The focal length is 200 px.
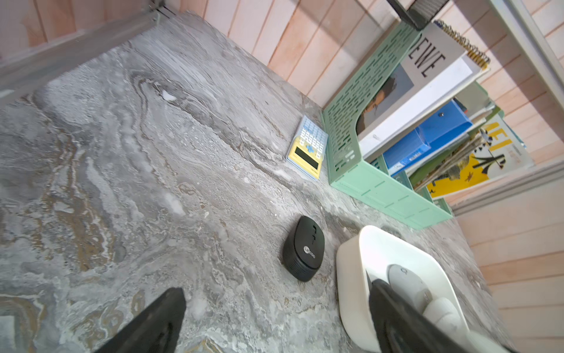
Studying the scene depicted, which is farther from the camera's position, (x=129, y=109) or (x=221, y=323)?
(x=129, y=109)

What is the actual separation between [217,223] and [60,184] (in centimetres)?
15.7

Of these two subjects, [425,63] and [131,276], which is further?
[425,63]

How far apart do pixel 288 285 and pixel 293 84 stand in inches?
19.29

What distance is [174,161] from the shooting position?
0.878ft

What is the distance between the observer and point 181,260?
0.216 meters

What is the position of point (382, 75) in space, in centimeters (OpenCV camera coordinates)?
(21.5, -20.1, 40.3)

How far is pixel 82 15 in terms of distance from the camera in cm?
32.9

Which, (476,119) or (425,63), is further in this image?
(476,119)

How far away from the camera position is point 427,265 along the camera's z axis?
369 millimetres

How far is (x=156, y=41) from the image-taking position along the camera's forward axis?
1.189ft

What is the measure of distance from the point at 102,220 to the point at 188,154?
0.122 meters

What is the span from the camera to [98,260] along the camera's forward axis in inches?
7.16

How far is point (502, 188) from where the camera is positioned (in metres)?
0.655

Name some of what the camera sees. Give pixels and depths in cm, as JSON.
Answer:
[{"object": "notebook", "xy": [433, 61], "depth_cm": 30.8}]

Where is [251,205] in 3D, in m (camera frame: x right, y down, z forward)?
(-0.039, 0.034, 0.296)

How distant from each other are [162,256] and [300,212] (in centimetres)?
21.1

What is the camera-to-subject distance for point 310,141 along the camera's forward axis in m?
0.438
